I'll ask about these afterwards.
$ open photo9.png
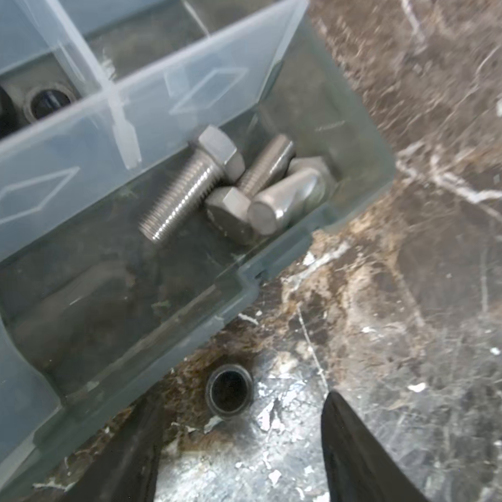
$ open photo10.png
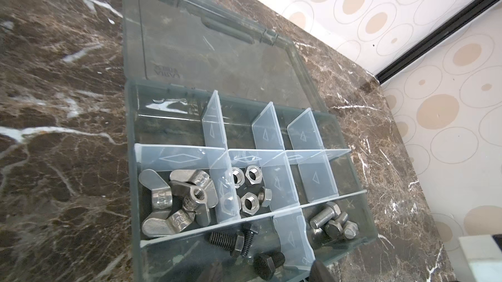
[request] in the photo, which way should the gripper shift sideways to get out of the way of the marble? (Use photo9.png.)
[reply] left
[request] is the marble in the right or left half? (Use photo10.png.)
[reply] left
